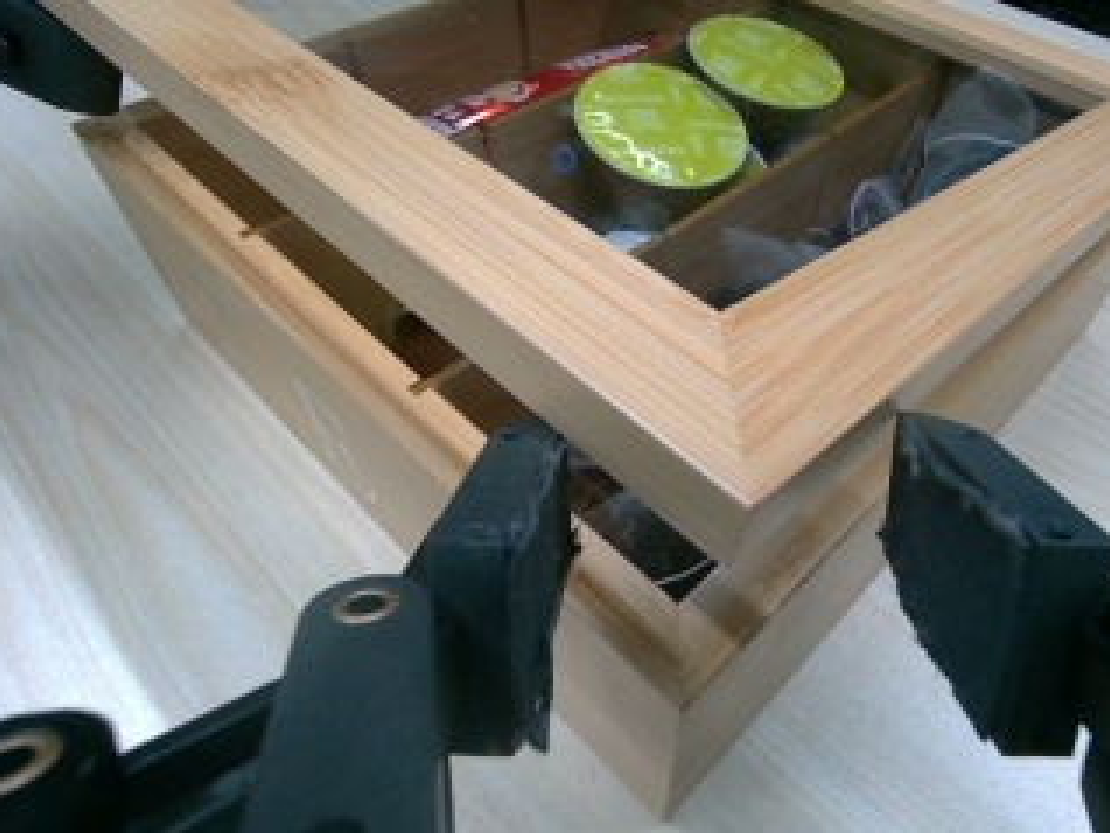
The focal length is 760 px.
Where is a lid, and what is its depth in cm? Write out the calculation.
Location: (663, 131)
Opposite edges: (579, 126), (744, 126)
Apparent size = 744 − 579 = 165 px
Real size ≈ 5.2 cm
Distance = focal length × real size / apparent size = 760 × 5.2 / 165 = 24.0 cm
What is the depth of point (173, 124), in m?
0.215
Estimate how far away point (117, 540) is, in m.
0.209
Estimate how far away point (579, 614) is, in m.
0.105
